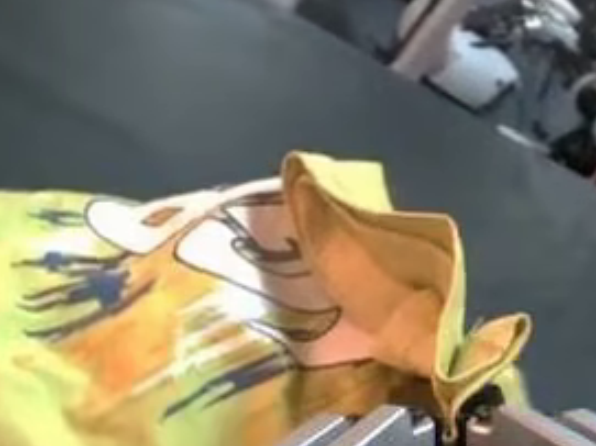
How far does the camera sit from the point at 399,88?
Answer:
0.606 m.
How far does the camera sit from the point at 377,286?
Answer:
0.284 m.
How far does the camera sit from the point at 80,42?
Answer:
0.405 m.
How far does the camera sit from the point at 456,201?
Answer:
0.524 m.
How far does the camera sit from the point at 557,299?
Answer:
0.507 m.
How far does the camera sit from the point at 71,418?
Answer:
0.236 m.
